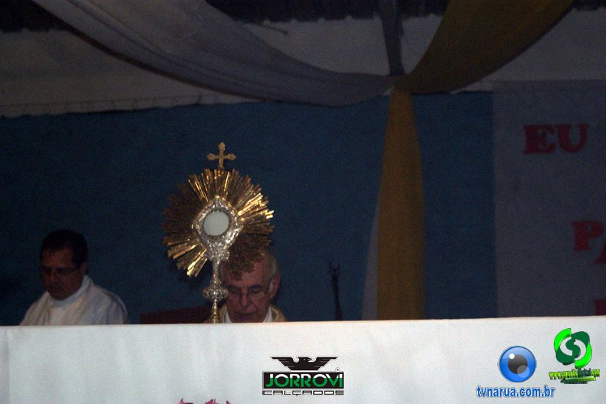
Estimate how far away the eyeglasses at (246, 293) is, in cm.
536.7
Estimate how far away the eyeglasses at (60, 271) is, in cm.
646.0
